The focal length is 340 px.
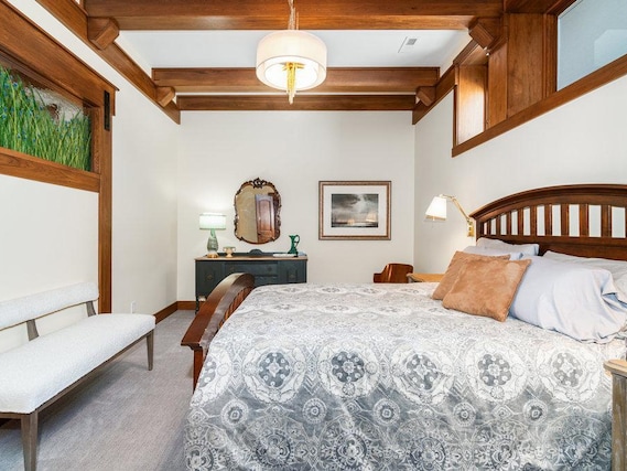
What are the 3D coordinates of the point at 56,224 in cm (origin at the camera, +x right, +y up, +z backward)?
(-197, 8, -257)

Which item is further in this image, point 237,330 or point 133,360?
point 133,360

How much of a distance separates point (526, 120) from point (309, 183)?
10.0 feet

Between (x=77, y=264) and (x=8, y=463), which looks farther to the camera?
(x=77, y=264)

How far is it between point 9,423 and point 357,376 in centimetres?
225

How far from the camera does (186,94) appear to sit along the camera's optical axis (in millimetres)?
5033

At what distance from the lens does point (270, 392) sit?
4.75 ft

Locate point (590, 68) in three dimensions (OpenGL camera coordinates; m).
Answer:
(1.78, 1.07, -2.30)

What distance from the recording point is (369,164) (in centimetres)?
525

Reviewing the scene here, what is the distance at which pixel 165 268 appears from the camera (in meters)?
4.70

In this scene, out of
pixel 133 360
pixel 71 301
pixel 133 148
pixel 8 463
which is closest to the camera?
pixel 8 463

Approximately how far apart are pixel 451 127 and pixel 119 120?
360 centimetres

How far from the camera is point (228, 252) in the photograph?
4.79 metres

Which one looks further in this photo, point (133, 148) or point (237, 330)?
point (133, 148)

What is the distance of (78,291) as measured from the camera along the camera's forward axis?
2695 millimetres

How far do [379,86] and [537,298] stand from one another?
3.42 meters

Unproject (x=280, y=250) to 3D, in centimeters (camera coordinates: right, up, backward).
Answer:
(-50, -23, -519)

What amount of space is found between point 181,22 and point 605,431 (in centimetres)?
388

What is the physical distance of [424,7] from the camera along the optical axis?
9.74 ft

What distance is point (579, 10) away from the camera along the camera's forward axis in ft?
8.21

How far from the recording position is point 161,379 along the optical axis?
9.02ft

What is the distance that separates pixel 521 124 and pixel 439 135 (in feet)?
5.51

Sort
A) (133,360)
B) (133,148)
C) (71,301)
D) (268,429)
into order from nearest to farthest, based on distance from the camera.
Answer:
(268,429)
(71,301)
(133,360)
(133,148)
